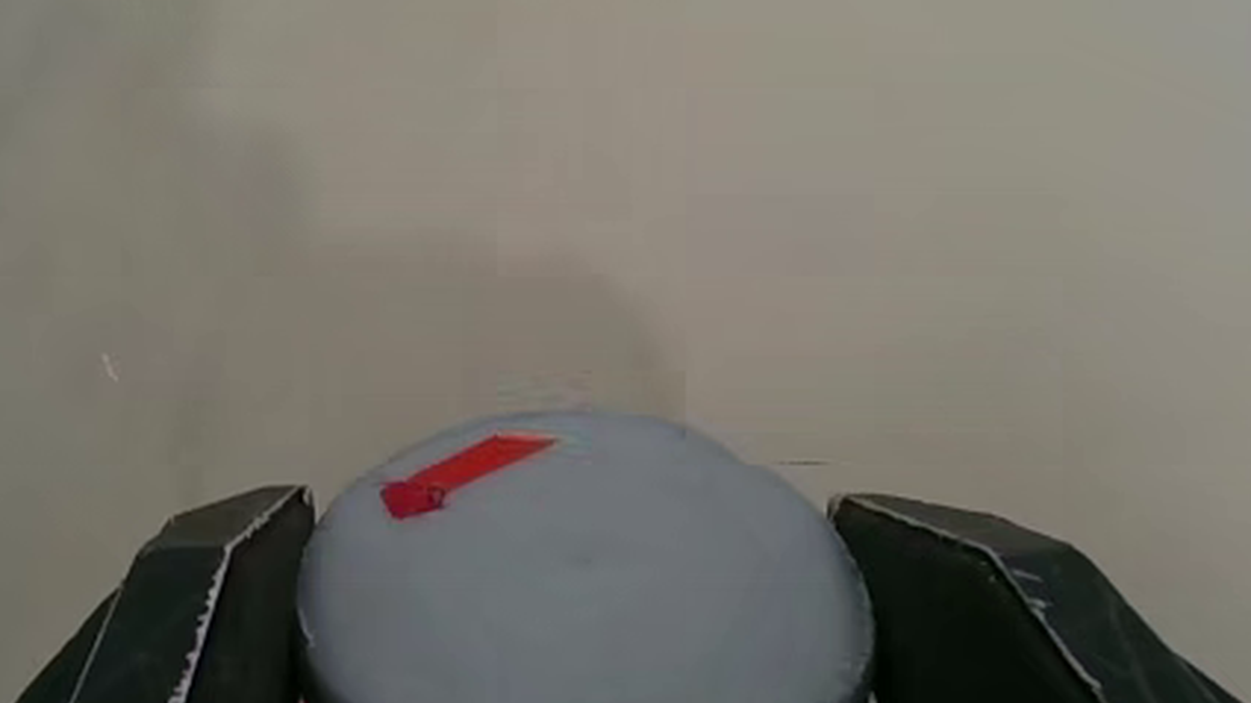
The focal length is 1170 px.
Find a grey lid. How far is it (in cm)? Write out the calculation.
Position in the image: (584, 639)
Endpoints: (301, 648), (872, 648)
Apparent size = 872 - 301 = 571 px
Real size ~ 4.1 cm
Depth = focal length * real size / apparent size = 1170 * 4.1 / 571 = 8.4 cm
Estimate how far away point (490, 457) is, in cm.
10.1
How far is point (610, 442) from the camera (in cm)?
10.2
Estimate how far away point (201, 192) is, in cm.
13.3
